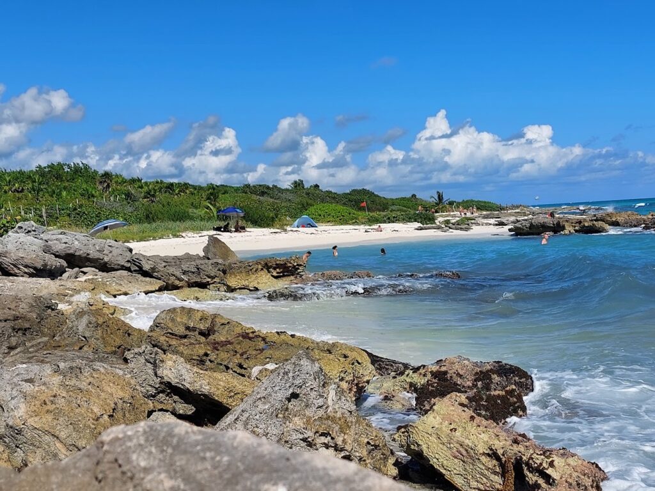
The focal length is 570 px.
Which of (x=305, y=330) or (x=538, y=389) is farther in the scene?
(x=305, y=330)

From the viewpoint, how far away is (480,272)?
24.4m

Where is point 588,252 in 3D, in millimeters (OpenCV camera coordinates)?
(13585, 349, 29688)

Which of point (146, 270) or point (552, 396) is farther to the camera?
point (146, 270)

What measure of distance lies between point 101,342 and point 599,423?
6056 millimetres

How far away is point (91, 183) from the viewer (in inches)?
2338

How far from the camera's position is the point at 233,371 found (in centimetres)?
651

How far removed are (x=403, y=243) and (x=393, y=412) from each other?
117 feet

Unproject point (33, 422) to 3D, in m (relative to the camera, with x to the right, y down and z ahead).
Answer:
(-2.20, 1.33, 4.27)

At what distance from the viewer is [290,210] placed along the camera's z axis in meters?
62.9

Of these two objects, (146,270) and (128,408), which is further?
(146,270)

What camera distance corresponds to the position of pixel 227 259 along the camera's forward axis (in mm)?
22156

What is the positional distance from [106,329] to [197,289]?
31.4ft

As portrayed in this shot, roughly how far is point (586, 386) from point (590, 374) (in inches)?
25.7

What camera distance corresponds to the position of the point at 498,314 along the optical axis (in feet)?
46.9

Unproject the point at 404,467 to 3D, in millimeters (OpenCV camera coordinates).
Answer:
(703, 2023, 5211)

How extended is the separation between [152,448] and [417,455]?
372 centimetres

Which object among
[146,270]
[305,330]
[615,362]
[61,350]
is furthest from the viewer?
[146,270]

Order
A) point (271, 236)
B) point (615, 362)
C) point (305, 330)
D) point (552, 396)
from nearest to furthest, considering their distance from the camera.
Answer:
1. point (552, 396)
2. point (615, 362)
3. point (305, 330)
4. point (271, 236)

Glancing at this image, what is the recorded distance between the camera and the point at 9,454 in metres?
4.20

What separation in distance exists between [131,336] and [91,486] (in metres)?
6.16

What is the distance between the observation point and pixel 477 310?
590 inches

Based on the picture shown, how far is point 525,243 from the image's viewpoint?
3888cm
